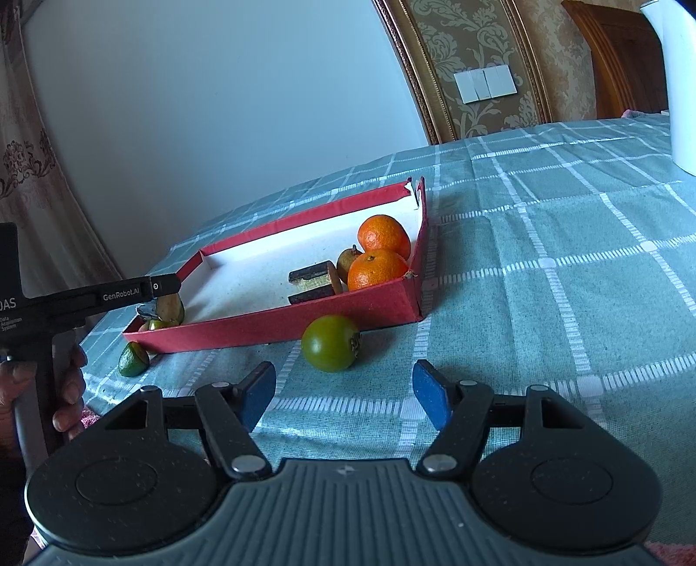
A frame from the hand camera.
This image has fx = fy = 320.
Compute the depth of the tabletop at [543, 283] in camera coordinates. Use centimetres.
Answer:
That's 18 cm.
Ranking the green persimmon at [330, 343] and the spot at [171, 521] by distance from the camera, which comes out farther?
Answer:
That would be the green persimmon at [330, 343].
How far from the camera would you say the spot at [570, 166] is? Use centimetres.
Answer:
Maybe 31 cm.
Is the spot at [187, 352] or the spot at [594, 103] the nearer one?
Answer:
Looks like the spot at [187, 352].
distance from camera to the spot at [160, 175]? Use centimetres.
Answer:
Its depth is about 92 cm.
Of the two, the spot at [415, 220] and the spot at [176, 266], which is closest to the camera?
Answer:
The spot at [415, 220] is closer.
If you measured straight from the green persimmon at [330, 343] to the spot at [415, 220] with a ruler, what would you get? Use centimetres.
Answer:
The distance is about 19 cm.
